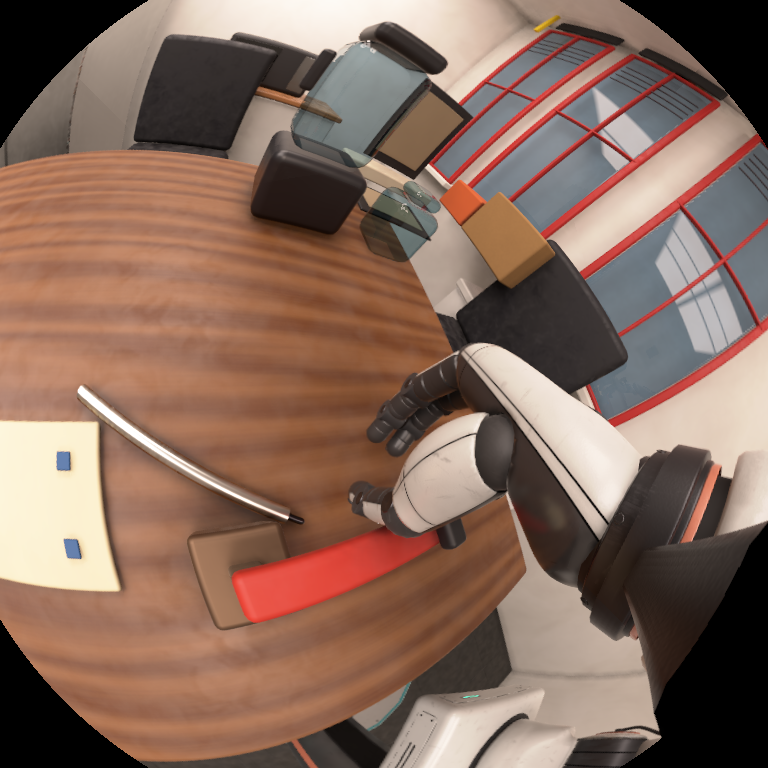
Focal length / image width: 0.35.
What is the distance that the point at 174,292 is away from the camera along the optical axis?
229 millimetres

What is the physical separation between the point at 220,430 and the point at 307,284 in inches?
9.30

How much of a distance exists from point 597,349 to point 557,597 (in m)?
1.266

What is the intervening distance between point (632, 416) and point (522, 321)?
578mm

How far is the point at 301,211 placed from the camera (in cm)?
36.4

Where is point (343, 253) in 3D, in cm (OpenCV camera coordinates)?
(-7.2, -23.3, 44.3)

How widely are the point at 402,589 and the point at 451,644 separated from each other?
0.124 metres

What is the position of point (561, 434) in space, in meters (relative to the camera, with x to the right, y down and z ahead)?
(0.057, 0.016, 0.073)

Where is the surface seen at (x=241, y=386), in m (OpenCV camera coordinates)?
(-0.140, 0.002, 0.241)

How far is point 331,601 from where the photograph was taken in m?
0.191

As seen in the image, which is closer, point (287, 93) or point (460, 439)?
point (460, 439)

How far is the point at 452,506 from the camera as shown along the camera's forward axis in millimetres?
104

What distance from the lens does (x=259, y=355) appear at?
0.267 m

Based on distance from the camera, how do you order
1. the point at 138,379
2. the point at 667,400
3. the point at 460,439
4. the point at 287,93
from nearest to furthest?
1. the point at 460,439
2. the point at 138,379
3. the point at 667,400
4. the point at 287,93

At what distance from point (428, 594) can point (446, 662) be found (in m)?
1.339

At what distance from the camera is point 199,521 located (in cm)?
16.5

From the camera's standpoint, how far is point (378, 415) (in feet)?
0.793

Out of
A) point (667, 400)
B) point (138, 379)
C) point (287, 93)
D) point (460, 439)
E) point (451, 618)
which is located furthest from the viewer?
point (287, 93)

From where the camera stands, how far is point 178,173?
0.290 m

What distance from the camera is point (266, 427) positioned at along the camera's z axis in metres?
0.239

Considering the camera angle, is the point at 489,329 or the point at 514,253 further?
the point at 489,329

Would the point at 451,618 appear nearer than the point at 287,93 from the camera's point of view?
Yes

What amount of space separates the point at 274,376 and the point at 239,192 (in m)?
0.385
